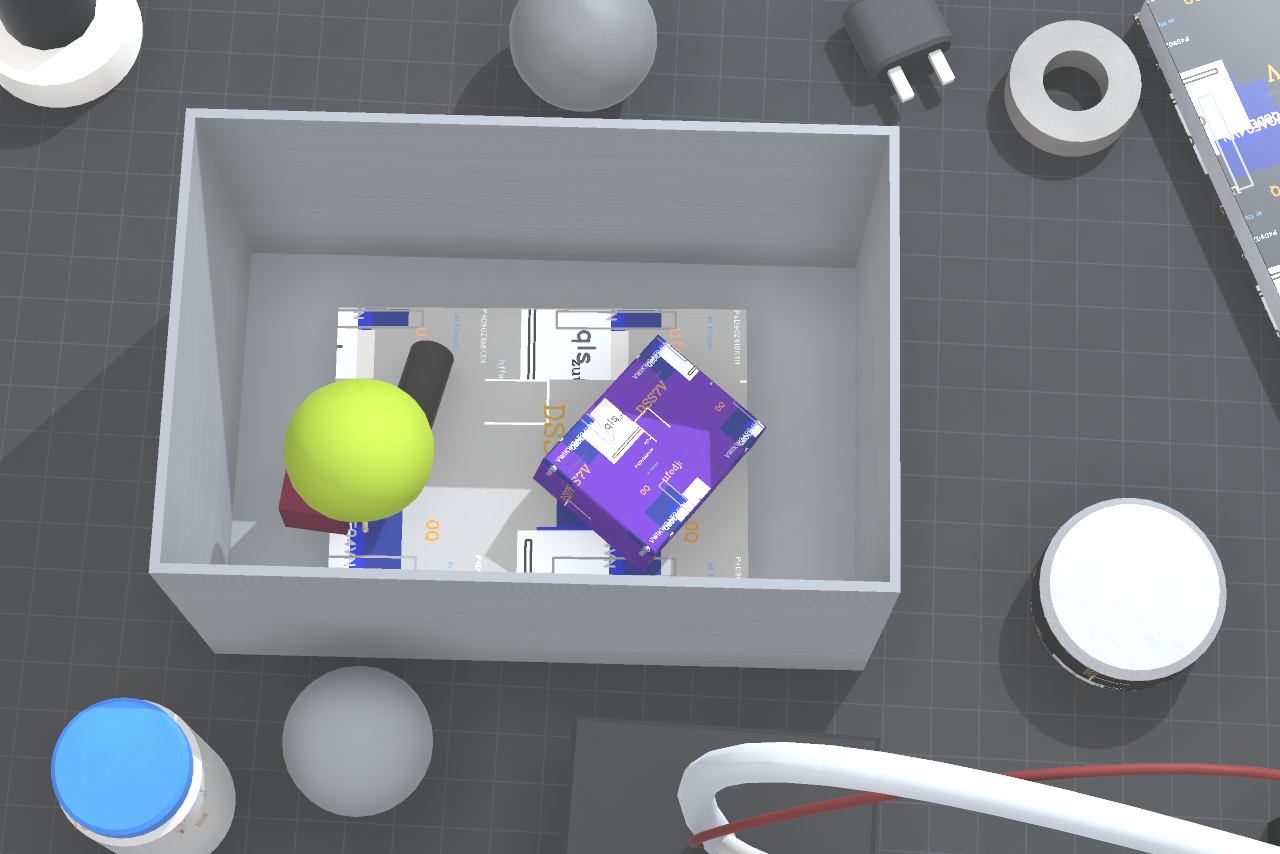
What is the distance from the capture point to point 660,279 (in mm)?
1233

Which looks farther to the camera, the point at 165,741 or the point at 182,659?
the point at 182,659

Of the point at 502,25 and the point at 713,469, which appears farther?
the point at 502,25

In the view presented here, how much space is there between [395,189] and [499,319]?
0.092 meters

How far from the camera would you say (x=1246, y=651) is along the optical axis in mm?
1187

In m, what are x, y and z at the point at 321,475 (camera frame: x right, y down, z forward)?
(-0.135, 0.021, 1.086)

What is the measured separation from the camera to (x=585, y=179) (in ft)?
3.713

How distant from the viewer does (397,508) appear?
1.103 metres

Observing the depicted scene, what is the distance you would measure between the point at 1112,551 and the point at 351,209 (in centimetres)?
38.1

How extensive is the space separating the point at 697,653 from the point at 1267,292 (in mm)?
329

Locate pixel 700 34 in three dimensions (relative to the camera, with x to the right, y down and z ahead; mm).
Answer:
(30, -195, 1271)

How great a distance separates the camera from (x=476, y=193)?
1152 millimetres

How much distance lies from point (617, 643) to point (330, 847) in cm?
16.3

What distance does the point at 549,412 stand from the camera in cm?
119.5

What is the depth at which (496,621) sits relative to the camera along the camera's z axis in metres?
1.097

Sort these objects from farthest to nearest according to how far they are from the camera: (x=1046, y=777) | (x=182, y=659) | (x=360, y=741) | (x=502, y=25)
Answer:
(x=502, y=25) → (x=182, y=659) → (x=360, y=741) → (x=1046, y=777)

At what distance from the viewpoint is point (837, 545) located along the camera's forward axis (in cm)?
119.7
